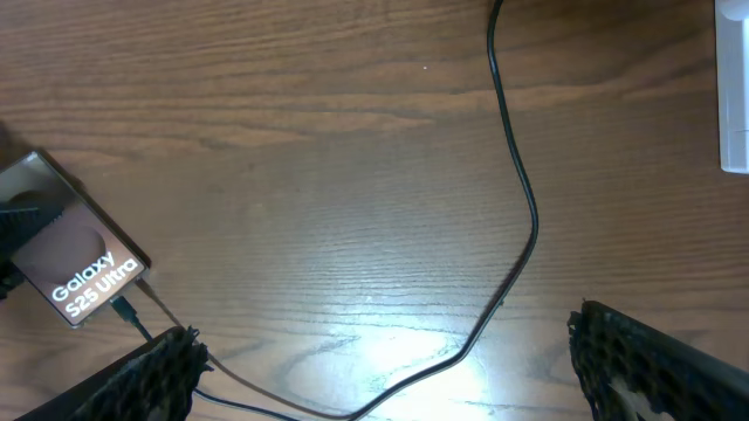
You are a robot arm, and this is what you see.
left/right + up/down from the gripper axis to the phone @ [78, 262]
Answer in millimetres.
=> The gripper should go 285 millimetres left and 128 millimetres down.
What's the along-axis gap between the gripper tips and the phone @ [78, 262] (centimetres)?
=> Estimated 23.6 centimetres.
